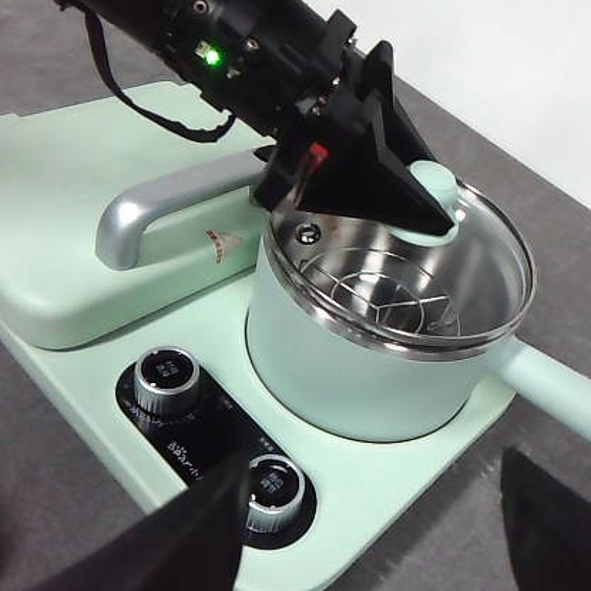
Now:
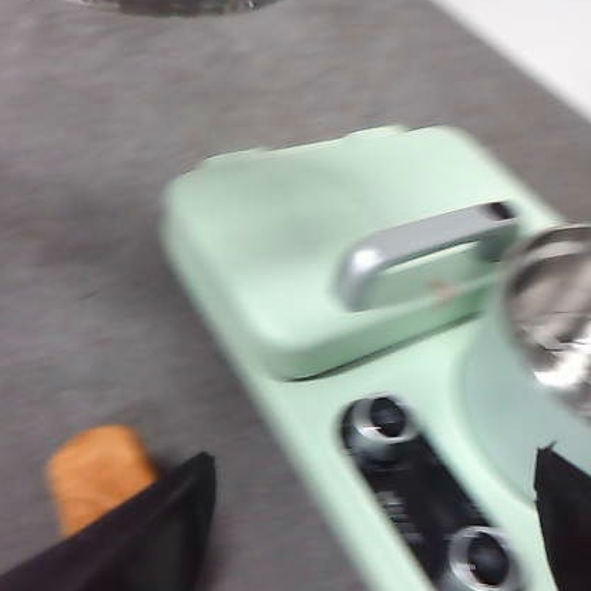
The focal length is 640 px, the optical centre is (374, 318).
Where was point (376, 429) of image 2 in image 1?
[157, 383]
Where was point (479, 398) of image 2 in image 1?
[262, 338]
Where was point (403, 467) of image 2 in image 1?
[191, 417]
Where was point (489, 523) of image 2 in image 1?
[282, 454]
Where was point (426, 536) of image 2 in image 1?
[218, 477]
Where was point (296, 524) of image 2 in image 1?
[93, 496]
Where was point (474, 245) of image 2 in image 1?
[248, 192]
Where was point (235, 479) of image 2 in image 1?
[20, 462]
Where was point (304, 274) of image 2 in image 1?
[64, 237]
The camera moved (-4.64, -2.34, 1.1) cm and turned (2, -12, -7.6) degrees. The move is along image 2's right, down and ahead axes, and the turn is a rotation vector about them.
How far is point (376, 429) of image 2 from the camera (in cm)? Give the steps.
In image 1: (157, 383)
Lens distortion: small
Corrected for the turn = (157, 383) rotated by (-2, 12, 7.6) degrees = (290, 383)
Shift in x = 290 - 376 = -86 px
Pixels from centre = 290 - 374 = -84 px
Depth = (focal length * move right - pixels from centre * move ahead) / shift = (640 * (-4.64) - (-84) * 1.1) / (-86) = (-2969.6 - (-92.4)) / (-86) = -2877.2 / (-86) = 33.5 cm
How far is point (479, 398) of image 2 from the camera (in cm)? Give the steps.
In image 1: (262, 338)
Lens distortion: small
Corrected for the turn = (262, 338) rotated by (-2, 12, 7.6) degrees = (394, 354)
Shift in x = 394 - 479 = -85 px
Pixels from centre = 394 - 374 = 20 px
Depth = (focal length * move right - pixels from centre * move ahead) / shift = (640 * (-4.64) - 20 * 1.1) / (-85) = (-2969.6 - 22) / (-85) = -2991.6 / (-85) = 35.2 cm
